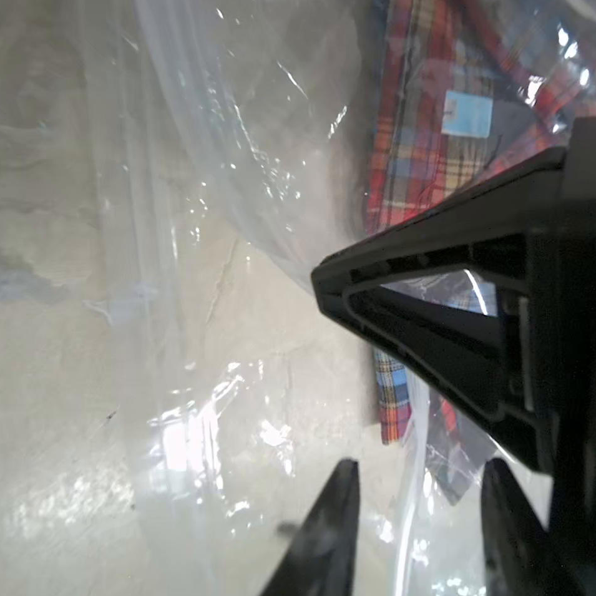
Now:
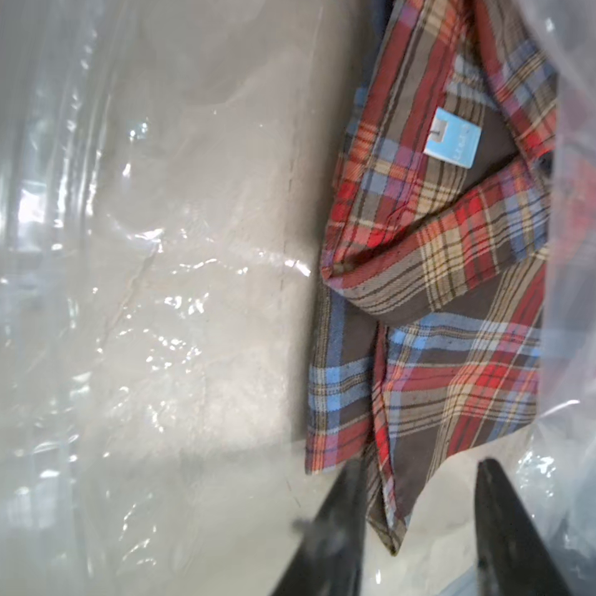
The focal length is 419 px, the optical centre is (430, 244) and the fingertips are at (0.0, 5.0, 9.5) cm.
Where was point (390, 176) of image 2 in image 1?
[413, 159]
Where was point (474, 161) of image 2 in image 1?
[491, 131]
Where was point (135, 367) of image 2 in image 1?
[232, 355]
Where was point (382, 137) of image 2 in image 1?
[399, 126]
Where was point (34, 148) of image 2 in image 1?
[135, 188]
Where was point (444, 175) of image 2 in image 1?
[465, 149]
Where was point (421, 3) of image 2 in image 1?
[410, 2]
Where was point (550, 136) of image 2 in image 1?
[562, 91]
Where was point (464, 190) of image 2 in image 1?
[488, 160]
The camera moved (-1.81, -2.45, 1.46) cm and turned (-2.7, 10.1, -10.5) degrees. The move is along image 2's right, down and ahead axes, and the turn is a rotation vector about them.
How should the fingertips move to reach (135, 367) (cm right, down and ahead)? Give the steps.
In image 1: (232, 355)
Lens distortion: small
Corrected for the turn = (232, 355) rotated by (2.7, -10.1, 10.5) degrees = (118, 297)
Shift in y = 297 - 367 = -70 px
Pixels from centre = 297 - 244 = 53 px
Depth = (focal length * move down - pixels from centre * move ahead) / shift = (419 * (-2.45) - 53 * 1.46) / (-70) = (-1026.55 - 77.38) / (-70) = -1103.93 / (-70) = 15.8 cm
Right of the camera: about -11.1 cm
Down from the camera: about 4.4 cm
From the fingertips = (right, down, depth) - fingertips = (-11.1, 4.4, 15.8) - (0.0, 5.0, 9.5) = (-11.1, -0.6, 6.3) cm
If I closed now, would that point be between the fingertips? no
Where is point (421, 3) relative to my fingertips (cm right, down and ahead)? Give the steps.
In image 1: (410, 2)
Lens distortion: small
Corrected for the turn = (410, 2) rotated by (2.7, -10.1, 10.5) degrees = (382, -35)
Shift in x = 382 - 421 = -39 px
Pixels from centre = 382 - 430 = -48 px
Depth = (focal length * move right - pixels from centre * move ahead) / shift = (419 * (-1.81) - (-48) * 1.46) / (-39) = (-758.39 - (-70.08)) / (-39) = -688.31 / (-39) = 17.6 cm
Right of the camera: about -0.4 cm
Down from the camera: about -9.5 cm
From the fingertips = (right, down, depth) - fingertips = (-0.4, -9.5, 17.6) - (0.0, 5.0, 9.5) = (-0.4, -14.5, 8.1) cm
If I closed now, would that point be between the fingertips? no
